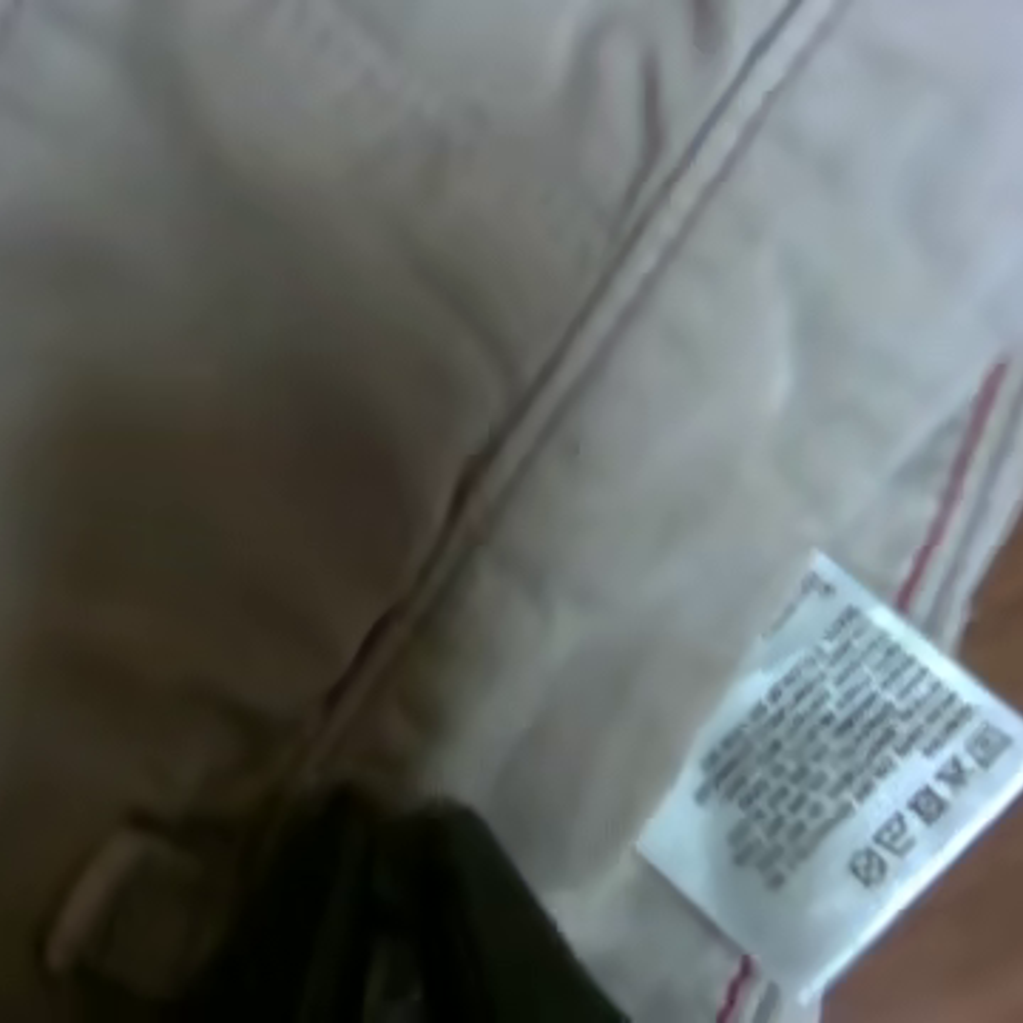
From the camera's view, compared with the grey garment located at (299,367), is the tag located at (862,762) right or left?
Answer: right
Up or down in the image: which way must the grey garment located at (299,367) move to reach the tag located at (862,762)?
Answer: down
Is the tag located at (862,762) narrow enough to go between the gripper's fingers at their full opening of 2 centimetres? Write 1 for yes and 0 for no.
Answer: 0
